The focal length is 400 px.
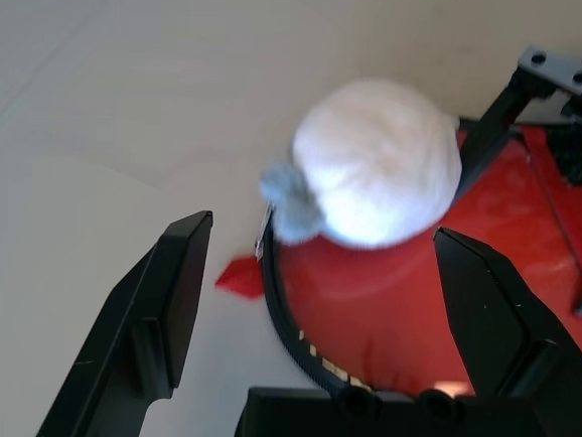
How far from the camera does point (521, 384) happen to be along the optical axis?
8.1 cm

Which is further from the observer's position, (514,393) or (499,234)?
(499,234)

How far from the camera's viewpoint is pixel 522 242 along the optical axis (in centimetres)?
22.2

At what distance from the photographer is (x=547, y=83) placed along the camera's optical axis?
20.3 centimetres

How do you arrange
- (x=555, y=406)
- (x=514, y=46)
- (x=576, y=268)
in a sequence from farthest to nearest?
(x=514, y=46) > (x=576, y=268) > (x=555, y=406)

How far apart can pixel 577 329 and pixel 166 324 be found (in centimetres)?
20.3

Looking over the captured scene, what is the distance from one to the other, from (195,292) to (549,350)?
3.23 inches

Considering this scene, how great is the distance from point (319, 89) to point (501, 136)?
0.157 m

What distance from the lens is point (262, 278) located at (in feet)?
0.804

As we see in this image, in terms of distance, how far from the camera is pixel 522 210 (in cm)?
23.1

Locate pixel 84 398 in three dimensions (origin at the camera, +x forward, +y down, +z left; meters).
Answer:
(0.062, 0.028, 0.032)

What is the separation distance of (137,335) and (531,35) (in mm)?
353

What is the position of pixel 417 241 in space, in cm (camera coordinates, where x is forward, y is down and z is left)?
(23.3, 1.3, -7.4)

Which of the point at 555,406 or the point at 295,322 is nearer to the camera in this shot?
the point at 555,406

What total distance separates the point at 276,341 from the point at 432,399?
0.560 ft

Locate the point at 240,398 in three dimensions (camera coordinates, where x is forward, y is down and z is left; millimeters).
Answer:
(213, 96, 27)

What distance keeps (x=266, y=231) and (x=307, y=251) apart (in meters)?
0.030

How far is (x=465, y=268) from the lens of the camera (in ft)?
0.348

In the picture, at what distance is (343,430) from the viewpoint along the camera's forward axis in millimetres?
57

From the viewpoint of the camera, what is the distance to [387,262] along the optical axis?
0.757ft

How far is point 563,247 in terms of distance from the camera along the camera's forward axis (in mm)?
215

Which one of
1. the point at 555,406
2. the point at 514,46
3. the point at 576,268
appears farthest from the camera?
the point at 514,46
